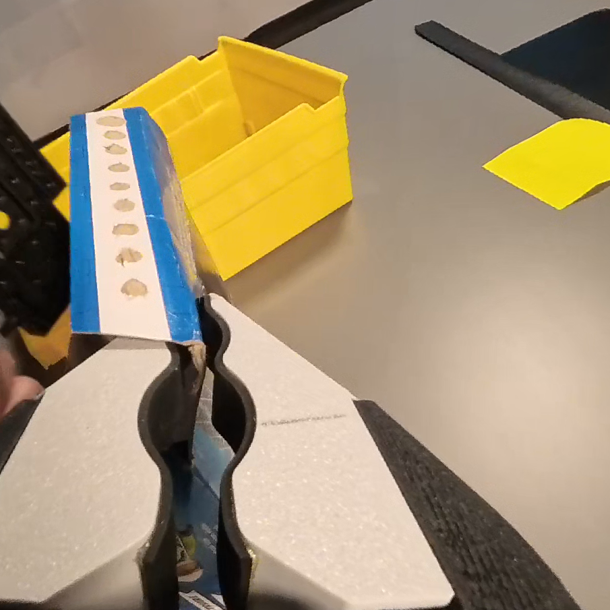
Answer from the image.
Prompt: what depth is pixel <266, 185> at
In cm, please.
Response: Around 41.0cm

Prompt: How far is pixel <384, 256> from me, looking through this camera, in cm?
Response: Around 41.6cm

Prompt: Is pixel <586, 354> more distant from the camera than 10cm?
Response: Yes

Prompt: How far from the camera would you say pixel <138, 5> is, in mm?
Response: Around 2554mm

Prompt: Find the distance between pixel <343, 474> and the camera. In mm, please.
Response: Around 82mm

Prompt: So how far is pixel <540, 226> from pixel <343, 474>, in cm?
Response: Around 35.3cm

